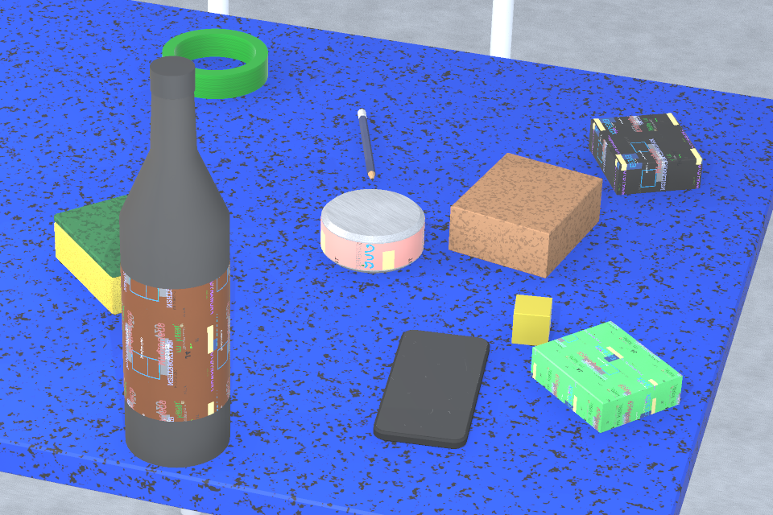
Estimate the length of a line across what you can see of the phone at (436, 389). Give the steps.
Real size ~ 7.0 cm
Edge pixels: (388, 378), (477, 400)
Size in the image = sqrt((477 - 388)**2 + (400 - 378)**2) = 92 px
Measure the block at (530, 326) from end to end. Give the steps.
Real size ~ 3.8 cm
Edge pixels: (529, 345), (534, 296)
Size in the image = sqrt((534 - 529)**2 + (345 - 296)**2) = 49 px
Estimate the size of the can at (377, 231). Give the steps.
Real size ~ 8.4 cm
Edge pixels: (320, 231), (423, 231)
Size in the image = 423 - 320 = 103 px
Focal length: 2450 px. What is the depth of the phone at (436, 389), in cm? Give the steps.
Depth = focal length * real size / size in the image = 2450 * 7.0 / 92 = 186.4 cm
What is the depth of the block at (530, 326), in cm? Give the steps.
Depth = focal length * real size / size in the image = 2450 * 3.8 / 49 = 190.0 cm
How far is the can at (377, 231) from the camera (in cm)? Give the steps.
Depth = focal length * real size / size in the image = 2450 * 8.4 / 103 = 199.8 cm
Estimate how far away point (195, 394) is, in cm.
171.8
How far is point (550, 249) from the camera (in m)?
1.974
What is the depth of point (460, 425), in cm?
178.8
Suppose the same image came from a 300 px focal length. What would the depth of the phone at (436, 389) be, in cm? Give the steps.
Depth = focal length * real size / size in the image = 300 * 7.0 / 92 = 22.8 cm
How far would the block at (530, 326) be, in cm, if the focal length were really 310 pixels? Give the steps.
Depth = focal length * real size / size in the image = 310 * 3.8 / 49 = 24.0 cm
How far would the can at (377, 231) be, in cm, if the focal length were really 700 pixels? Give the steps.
Depth = focal length * real size / size in the image = 700 * 8.4 / 103 = 57.1 cm
